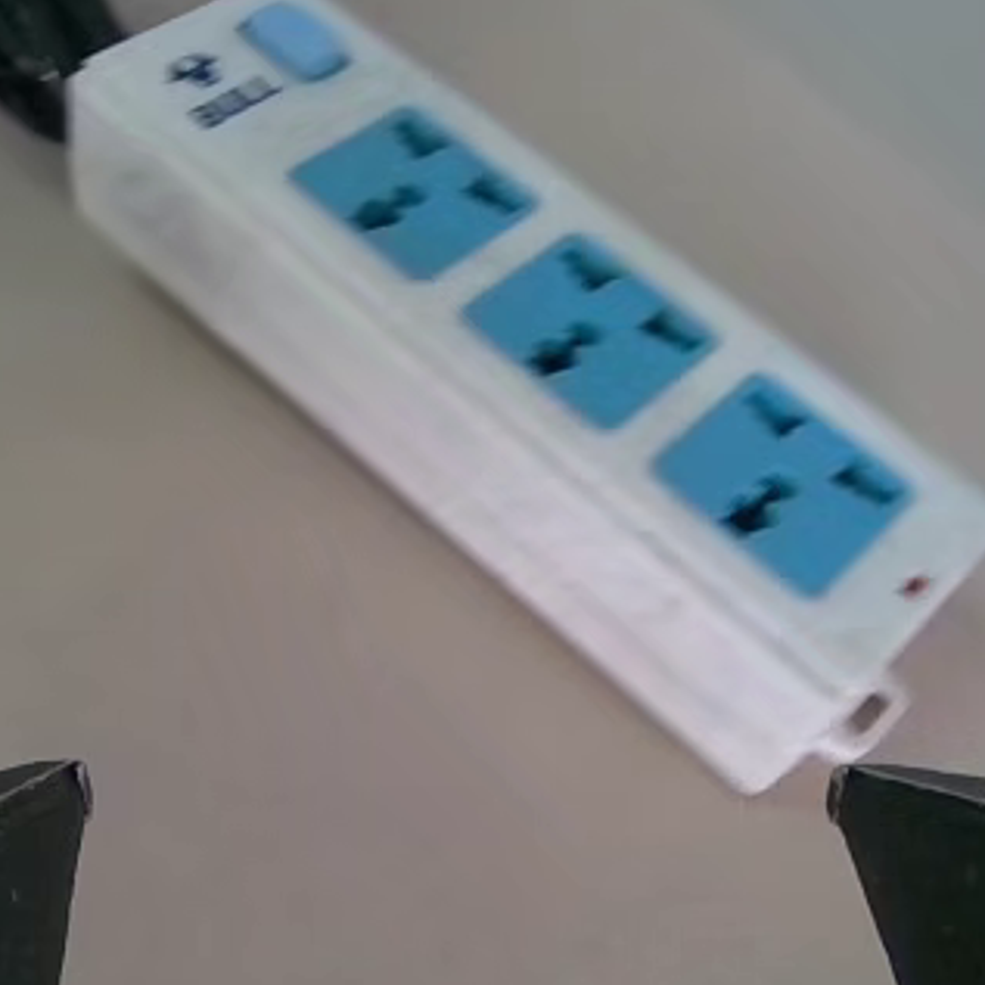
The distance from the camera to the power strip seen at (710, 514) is 21.3 cm.
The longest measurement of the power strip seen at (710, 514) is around 18.5 cm.
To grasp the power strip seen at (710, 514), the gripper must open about 7.3 cm.
